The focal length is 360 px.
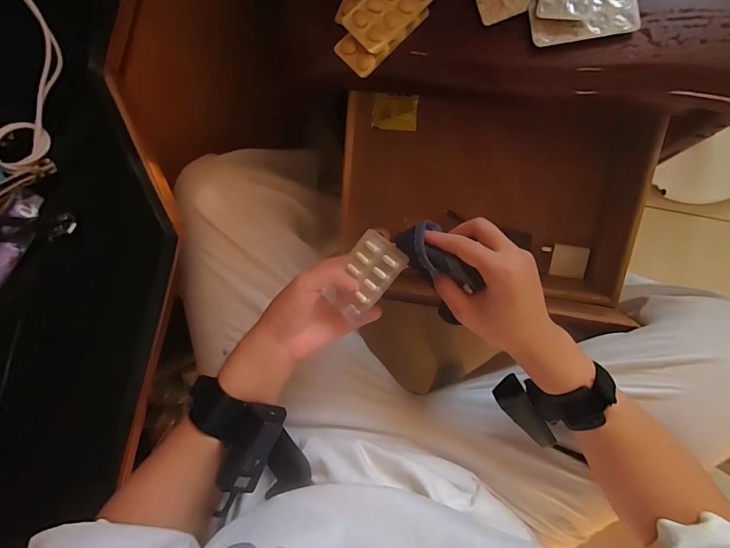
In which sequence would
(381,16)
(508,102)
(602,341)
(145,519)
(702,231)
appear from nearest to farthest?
1. (145,519)
2. (381,16)
3. (602,341)
4. (508,102)
5. (702,231)

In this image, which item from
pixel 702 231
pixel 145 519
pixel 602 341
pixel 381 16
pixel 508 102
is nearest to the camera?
pixel 145 519

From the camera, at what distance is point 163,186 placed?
0.381 metres

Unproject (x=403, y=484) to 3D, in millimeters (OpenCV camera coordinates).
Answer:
(36, 191, 334)

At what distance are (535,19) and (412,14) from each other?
11.4 cm

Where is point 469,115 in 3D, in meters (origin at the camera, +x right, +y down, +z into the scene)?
(0.158, -0.236, 0.527)

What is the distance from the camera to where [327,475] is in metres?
0.342

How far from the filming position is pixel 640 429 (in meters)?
0.317

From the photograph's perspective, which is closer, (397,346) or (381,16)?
(381,16)

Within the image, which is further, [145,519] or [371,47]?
[371,47]

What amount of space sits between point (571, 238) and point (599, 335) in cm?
16.8

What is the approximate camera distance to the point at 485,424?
1.314ft

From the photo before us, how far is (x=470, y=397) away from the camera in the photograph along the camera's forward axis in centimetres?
43.2

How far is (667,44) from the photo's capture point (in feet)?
0.992

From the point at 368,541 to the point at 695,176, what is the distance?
89.8cm

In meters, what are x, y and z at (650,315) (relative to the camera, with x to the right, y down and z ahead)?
(0.333, 0.048, 0.405)

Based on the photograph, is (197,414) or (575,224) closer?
(197,414)

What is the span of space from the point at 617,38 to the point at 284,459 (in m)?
0.505

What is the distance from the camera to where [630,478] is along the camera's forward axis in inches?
12.39

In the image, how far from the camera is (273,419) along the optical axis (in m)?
0.299

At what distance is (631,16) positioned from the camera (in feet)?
0.991

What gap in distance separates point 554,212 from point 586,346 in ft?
0.674

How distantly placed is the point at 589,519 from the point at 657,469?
0.102m
